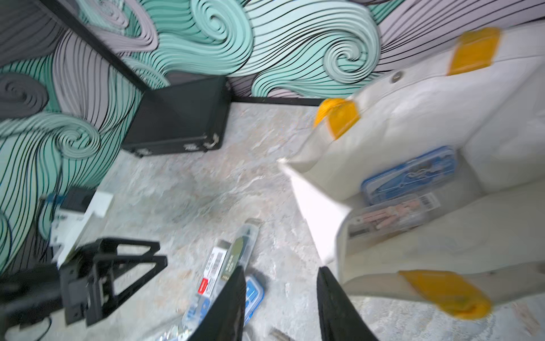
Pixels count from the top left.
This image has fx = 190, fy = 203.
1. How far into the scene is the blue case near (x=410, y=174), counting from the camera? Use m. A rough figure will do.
Estimated at 0.31 m.
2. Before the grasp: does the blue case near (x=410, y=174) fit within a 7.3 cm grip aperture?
Yes.
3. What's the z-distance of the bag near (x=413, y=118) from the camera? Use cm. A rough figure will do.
The bag near (x=413, y=118) sits about 24 cm away.
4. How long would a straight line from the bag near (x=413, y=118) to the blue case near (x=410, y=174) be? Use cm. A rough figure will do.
The distance is about 11 cm.
